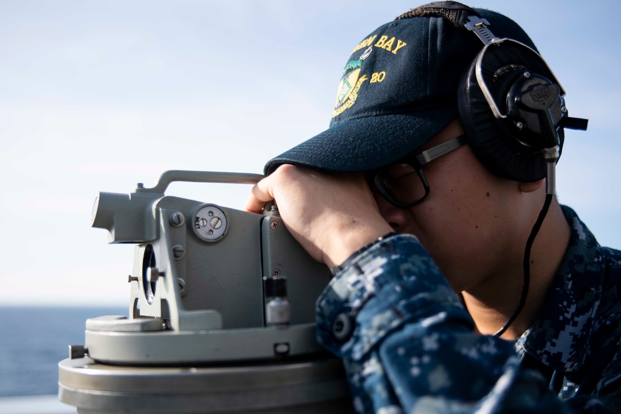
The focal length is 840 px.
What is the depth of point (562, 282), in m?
0.80
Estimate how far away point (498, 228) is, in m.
0.77
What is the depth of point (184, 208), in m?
0.69
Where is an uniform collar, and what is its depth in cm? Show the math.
Position in the image: (568, 304)
Edge pixels: (552, 367), (585, 226)
Size in pixels = √((585 - 552)² + (367 - 226)²) = 145 px
Physical size ≈ 13.7 cm
Depth = focal length · physical size / size in pixels = 840 · 13.7 / 145 = 79.4 cm
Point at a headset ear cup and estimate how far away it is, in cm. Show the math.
Position in the image: (495, 135)
Edge pixels: (460, 82), (527, 181)
Size in pixels = √((527 - 460)² + (181 - 82)²) = 120 px
Physical size ≈ 10.4 cm
Depth = focal length · physical size / size in pixels = 840 · 10.4 / 120 = 72.8 cm
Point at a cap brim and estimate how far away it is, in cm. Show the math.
Position in the image: (366, 142)
Edge pixels: (264, 170), (456, 116)
Size in pixels = √((456 - 264)² + (170 - 116)²) = 199 px
Physical size ≈ 17.2 cm
Depth = focal length · physical size / size in pixels = 840 · 17.2 / 199 = 72.6 cm
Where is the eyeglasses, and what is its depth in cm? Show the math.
Position in the image: (410, 175)
Edge pixels: (382, 195), (464, 136)
Size in pixels = √((464 - 382)² + (195 - 136)²) = 101 px
Physical size ≈ 9.0 cm
Depth = focal length · physical size / size in pixels = 840 · 9.0 / 101 = 74.9 cm
